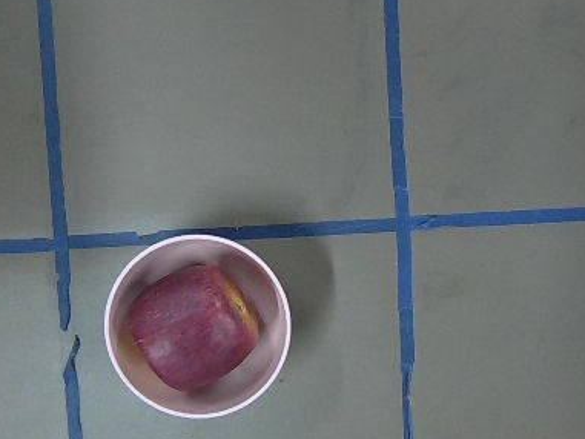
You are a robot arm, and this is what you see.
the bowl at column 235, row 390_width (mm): 119
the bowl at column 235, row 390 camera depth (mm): 477
